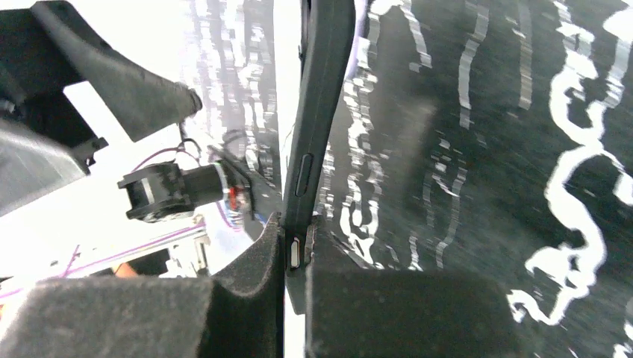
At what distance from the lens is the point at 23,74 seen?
7.43 inches

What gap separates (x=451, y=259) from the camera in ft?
0.63

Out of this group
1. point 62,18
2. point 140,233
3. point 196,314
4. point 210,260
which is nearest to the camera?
point 196,314

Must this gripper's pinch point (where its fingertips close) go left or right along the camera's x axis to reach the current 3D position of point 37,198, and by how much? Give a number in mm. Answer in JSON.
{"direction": "left", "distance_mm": 115}

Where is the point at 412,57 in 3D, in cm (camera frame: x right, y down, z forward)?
(5.3, -7.0, 18.0)

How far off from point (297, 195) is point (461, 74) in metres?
0.11

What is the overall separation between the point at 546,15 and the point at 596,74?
30 millimetres

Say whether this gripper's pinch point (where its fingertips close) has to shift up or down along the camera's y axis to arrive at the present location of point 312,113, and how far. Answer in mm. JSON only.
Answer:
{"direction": "up", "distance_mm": 38}

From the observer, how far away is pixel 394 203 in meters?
0.22

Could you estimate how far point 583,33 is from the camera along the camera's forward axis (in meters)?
0.12

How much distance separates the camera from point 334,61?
86mm

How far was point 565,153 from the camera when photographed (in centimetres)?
13.0

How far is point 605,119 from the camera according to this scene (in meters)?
0.12

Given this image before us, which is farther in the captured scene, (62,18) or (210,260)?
(210,260)

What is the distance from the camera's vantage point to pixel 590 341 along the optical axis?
0.14 meters

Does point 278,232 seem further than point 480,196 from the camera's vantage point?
No

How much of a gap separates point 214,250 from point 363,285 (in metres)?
0.86

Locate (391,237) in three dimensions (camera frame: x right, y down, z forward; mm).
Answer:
(54, 40, 234)

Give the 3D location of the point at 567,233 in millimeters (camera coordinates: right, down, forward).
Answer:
(107, 22, 137)

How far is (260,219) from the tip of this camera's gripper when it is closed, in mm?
327

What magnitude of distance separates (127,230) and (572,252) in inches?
32.94

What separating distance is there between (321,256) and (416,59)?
13.6cm

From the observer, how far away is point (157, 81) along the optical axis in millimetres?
199

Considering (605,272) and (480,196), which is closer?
(605,272)

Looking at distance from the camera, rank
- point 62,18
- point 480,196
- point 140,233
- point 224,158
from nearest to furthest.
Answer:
point 480,196, point 62,18, point 224,158, point 140,233

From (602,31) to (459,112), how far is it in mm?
61

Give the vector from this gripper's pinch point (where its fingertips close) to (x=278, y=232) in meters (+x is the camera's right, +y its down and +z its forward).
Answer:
(-0.006, 0.000, -0.035)
